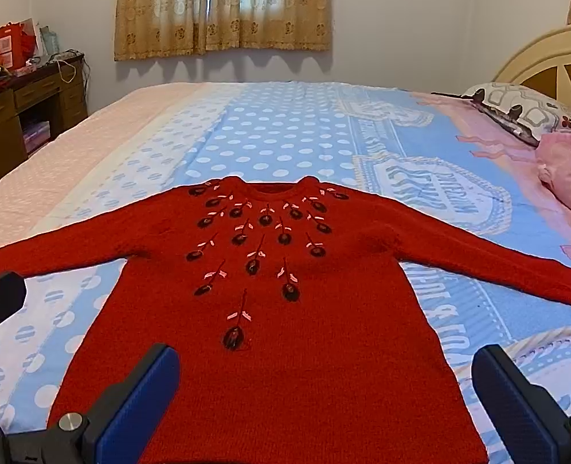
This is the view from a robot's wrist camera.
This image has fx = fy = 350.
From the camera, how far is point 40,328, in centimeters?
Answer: 33.7
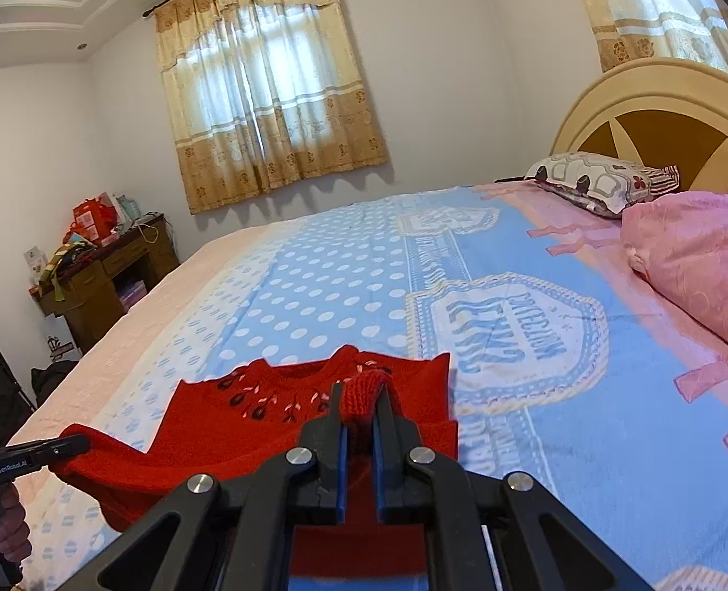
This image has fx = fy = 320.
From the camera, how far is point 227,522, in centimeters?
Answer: 5.7
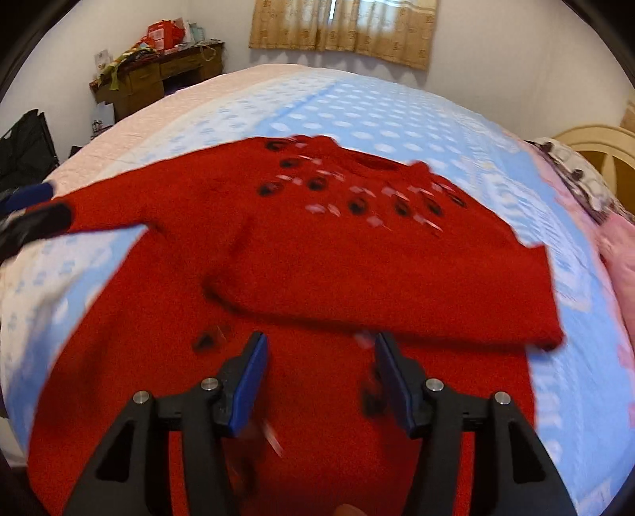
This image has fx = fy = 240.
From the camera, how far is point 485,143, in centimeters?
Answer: 48.3
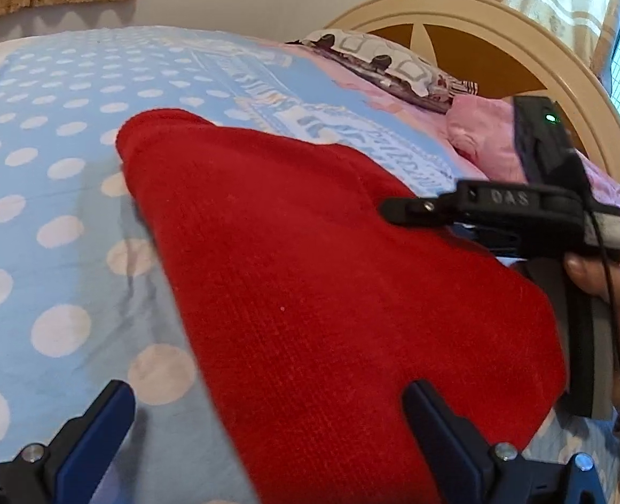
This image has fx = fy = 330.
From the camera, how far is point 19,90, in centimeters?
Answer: 26.7
